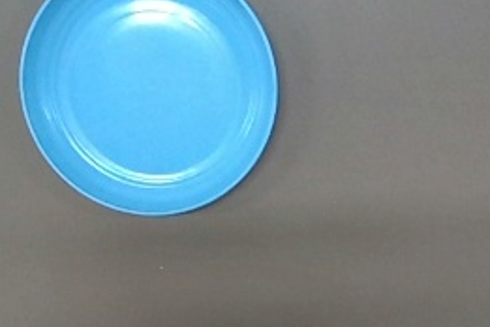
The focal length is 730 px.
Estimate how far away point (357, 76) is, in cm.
56.9
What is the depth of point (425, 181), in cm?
58.8
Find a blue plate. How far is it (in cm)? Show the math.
Location: (147, 62)
Endpoints: (21, 84), (276, 84)
Span in the image = 276 − 21 = 255 px
Physical span ≈ 19.5 cm
Distance from the camera = focal length × physical span / span in the image = 730 × 19.5 / 255 = 55.8 cm
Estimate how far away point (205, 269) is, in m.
0.610
